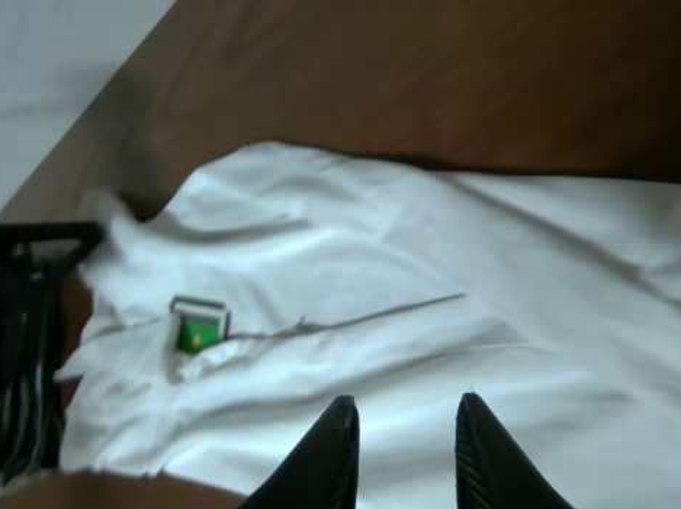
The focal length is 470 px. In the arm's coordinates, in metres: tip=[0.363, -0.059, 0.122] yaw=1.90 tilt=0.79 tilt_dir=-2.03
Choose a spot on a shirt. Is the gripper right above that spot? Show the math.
Shirt: at (558, 334)
Going straight down, the gripper lands at: (583, 369)
Gap right in the image ≈ -0.010 m
Gap up in the image ≈ 0.014 m
Image right, in the arm's axes = (cos(yaw), sin(yaw)) = (cos(1.90), sin(1.90)) = (-0.323, 0.946)
Image up, in the arm's axes = (-sin(yaw), cos(yaw)) = (-0.946, -0.323)
Move = gap right · image right + gap up · image up = -0.010 · (-0.323, 0.946) + 0.014 · (-0.946, -0.323) = (-0.010, -0.014) m
Goal = tip + move = (0.363, -0.059) + (-0.010, -0.014) = (0.353, -0.073) m
Distance to move = √((-0.010)² + (-0.014)²) = 0.017 m
Lined up (within 0.02 m)? 0.017 < 0.02, so yes
